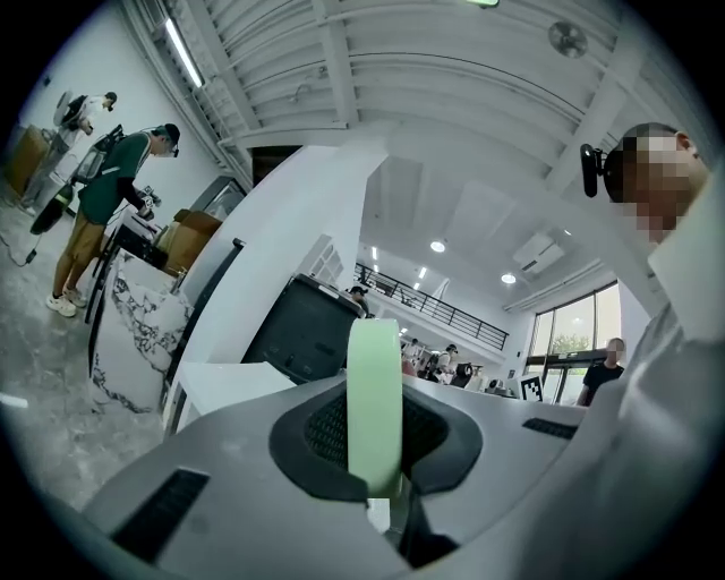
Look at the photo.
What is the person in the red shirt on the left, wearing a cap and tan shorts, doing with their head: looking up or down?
Down, but the shirt is green, not red
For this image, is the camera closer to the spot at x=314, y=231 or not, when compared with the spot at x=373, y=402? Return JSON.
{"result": false}
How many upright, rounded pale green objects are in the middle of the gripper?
One
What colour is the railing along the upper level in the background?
Black
